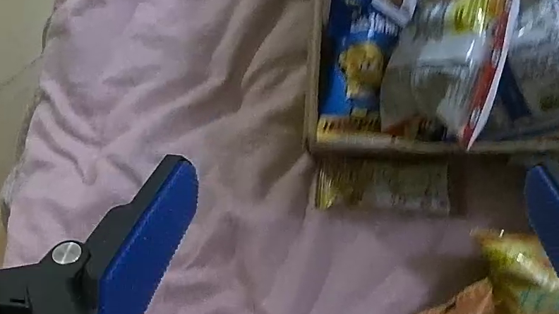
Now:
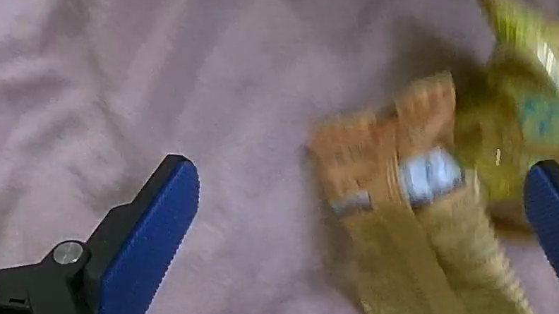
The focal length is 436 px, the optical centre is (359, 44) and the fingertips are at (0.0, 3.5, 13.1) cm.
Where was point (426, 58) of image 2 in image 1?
[472, 272]
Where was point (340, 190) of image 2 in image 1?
out of view
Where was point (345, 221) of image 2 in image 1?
out of view
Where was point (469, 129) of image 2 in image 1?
[501, 310]
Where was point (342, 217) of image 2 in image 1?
out of view
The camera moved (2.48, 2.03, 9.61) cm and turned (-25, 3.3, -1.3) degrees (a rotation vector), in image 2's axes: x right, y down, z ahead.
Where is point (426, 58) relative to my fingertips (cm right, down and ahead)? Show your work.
In image 1: (472, 272)
Lens distortion: too large to triangulate
Estimated depth ≈ 17.4 cm
Right of the camera = (x − centre x) × depth ÷ focal length = (426 − 359) × 17.4 ÷ 436 = 2.7 cm
Down from the camera = (y − centre y) × depth ÷ focal length = (58 − 44) × 17.4 ÷ 436 = 0.6 cm
From the fingertips = (right, down, depth) − fingertips = (2.7, 0.6, 17.4) − (0.0, 3.5, 13.1) = (2.7, -2.9, 4.3) cm
Between the fingers? no
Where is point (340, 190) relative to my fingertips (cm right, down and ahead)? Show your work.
In image 1: out of view, so can't triangulate
Estimated depth ≈ 13.9 cm
Right of the camera ≈ -0.6 cm
Down from the camera ≈ 4.9 cm
From the fingertips = (right, down, depth) − fingertips = (-0.6, 4.9, 13.9) − (0.0, 3.5, 13.1) = (-0.6, 1.4, 0.8) cm
Between the fingers? maybe
